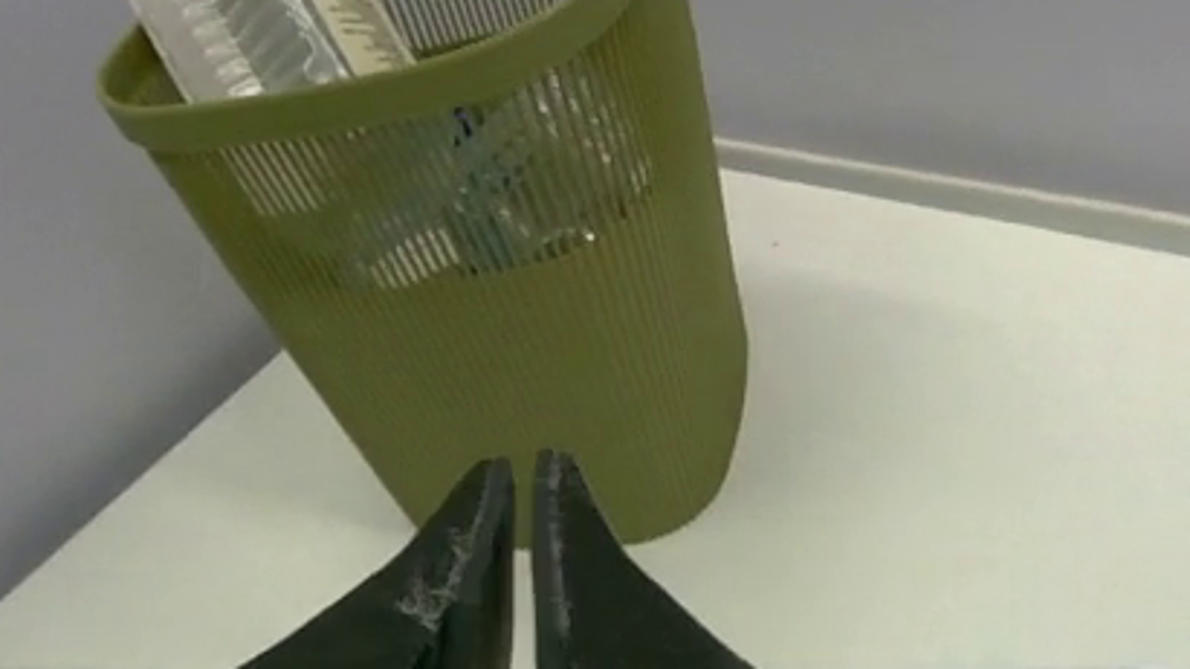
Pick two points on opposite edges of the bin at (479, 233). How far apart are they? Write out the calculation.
Physical size ≈ 22.7 cm
Opposite edges: (212, 244), (712, 163)
Apparent size = √((712 - 212)² + (244 - 163)²) = 507 px
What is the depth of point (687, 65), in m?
0.507
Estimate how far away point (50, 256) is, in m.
0.722
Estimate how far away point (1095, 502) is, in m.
0.532
